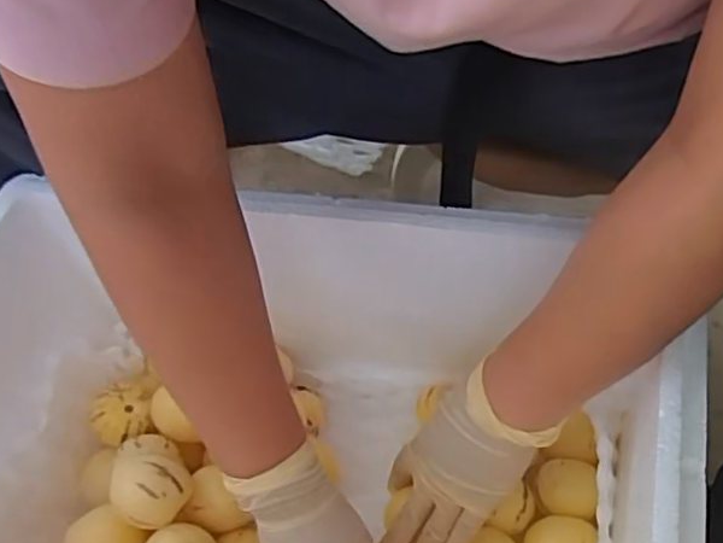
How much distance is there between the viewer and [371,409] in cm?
58.4

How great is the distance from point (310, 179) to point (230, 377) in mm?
497

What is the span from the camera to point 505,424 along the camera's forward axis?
1.265ft

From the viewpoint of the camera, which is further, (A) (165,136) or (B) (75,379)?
(B) (75,379)

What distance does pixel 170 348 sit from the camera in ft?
1.201

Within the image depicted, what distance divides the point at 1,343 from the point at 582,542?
0.395m

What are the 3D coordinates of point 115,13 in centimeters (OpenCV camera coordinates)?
(-8.4, -8.7, 28.4)

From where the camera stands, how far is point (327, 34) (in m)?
0.410

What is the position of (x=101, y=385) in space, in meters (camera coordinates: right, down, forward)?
(-0.191, 0.090, 0.558)

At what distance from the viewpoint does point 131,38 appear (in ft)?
0.959

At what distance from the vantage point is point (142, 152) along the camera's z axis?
33.6cm

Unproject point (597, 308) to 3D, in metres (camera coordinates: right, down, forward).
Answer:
(0.104, 0.017, 0.301)

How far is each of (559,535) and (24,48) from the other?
0.386 m

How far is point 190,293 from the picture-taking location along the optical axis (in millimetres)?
364

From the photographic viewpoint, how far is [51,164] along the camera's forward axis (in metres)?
0.339

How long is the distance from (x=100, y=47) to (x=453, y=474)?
284mm

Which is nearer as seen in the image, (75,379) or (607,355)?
(607,355)

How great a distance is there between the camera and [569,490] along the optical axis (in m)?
0.461

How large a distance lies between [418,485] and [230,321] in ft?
0.541

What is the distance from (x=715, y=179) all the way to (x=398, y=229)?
0.725 feet
